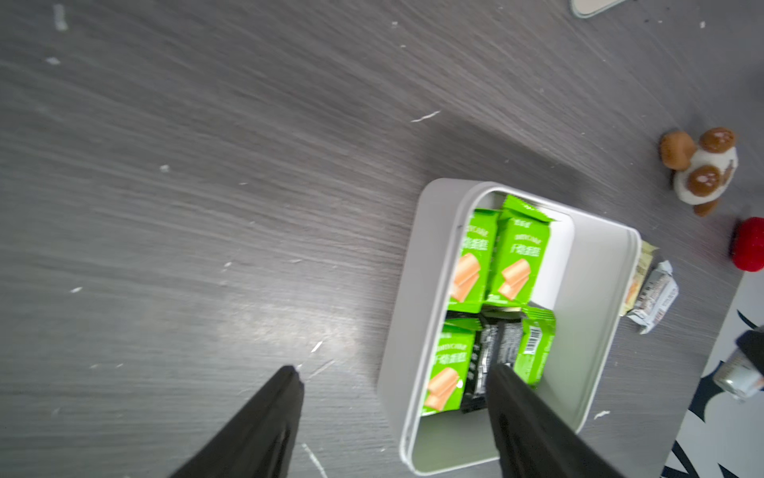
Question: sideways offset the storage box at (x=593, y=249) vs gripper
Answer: Right 19 cm.

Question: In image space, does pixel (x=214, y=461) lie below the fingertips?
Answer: Yes.

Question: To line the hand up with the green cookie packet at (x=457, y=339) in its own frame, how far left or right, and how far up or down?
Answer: Right 5 cm; down 6 cm.

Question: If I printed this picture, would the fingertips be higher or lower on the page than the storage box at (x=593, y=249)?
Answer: Lower.

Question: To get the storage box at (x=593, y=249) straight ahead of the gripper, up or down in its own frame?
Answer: Down.

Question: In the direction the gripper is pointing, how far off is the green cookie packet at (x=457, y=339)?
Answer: 8 cm.

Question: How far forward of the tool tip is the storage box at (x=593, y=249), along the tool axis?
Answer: 15 cm.

